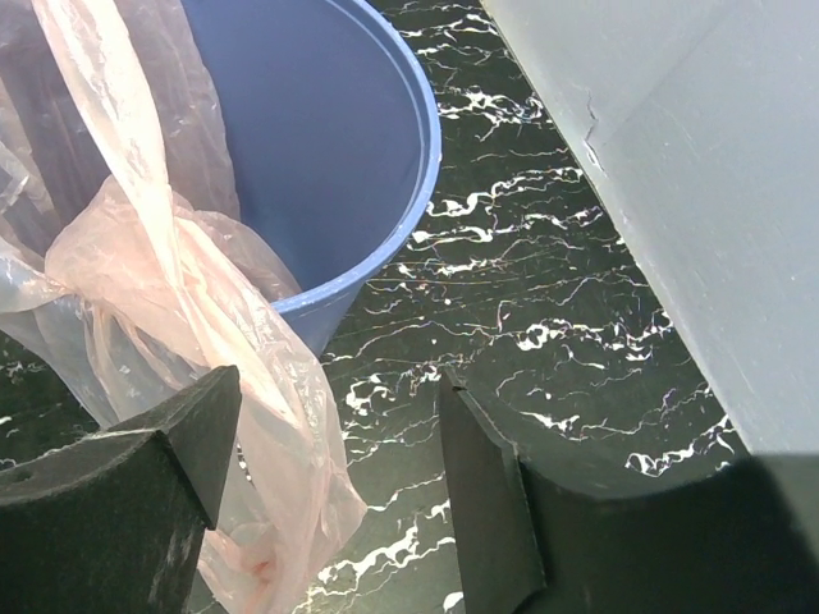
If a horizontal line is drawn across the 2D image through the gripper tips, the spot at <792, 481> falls below it.
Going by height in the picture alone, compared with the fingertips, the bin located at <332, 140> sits higher.
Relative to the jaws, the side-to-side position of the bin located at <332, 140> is 0.011 meters to the left.
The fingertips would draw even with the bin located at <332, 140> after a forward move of 0.252 meters.
